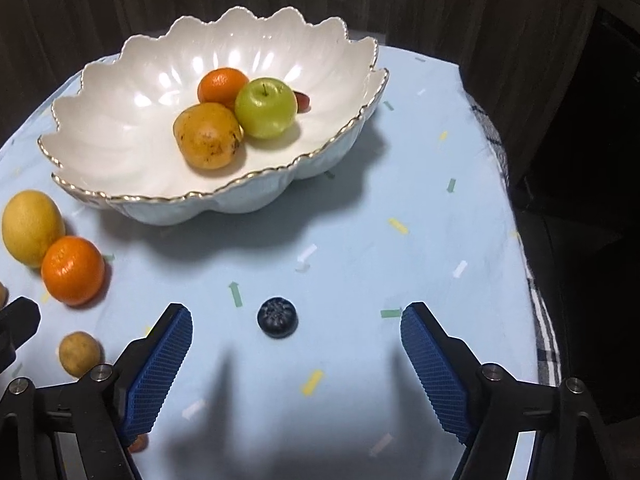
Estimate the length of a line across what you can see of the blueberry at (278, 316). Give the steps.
Physical size: about 2.2 cm
Opposite edges: (263, 332), (292, 303)
Size in the image = sqrt((292 - 263)^2 + (332 - 303)^2) = 41 px
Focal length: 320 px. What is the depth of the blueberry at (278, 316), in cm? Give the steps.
Depth = focal length * physical size / size in the image = 320 * 2.2 / 41 = 17.2 cm
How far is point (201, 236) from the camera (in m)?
0.206
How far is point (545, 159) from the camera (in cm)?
54.7
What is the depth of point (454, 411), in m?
0.065
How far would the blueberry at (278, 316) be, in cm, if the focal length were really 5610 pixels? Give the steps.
Depth = focal length * physical size / size in the image = 5610 * 2.2 / 41 = 301.0 cm
